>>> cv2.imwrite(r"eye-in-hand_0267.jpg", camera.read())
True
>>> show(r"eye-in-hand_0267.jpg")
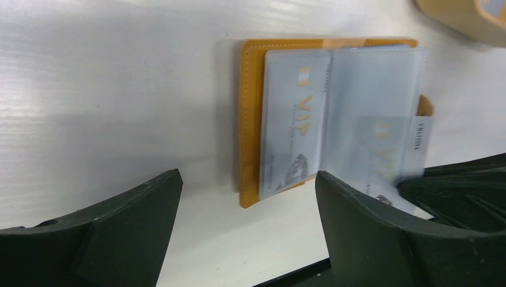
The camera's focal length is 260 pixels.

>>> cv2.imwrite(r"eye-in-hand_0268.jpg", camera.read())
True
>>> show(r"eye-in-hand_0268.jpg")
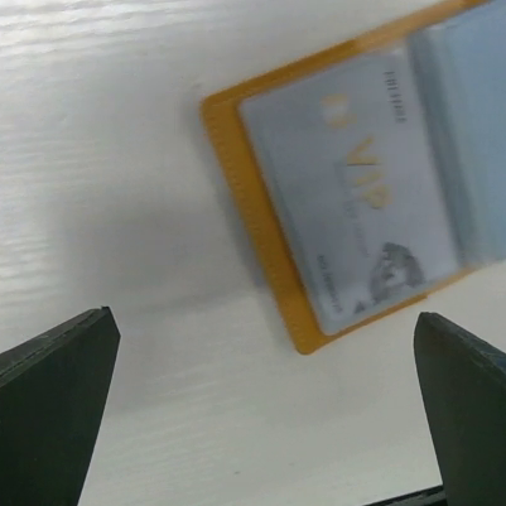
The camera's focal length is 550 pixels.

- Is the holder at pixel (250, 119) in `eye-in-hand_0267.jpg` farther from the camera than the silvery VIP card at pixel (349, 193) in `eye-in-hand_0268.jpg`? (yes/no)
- No
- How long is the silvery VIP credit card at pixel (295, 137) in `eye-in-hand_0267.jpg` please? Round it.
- About 9cm
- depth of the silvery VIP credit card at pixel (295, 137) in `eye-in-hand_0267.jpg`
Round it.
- About 17cm
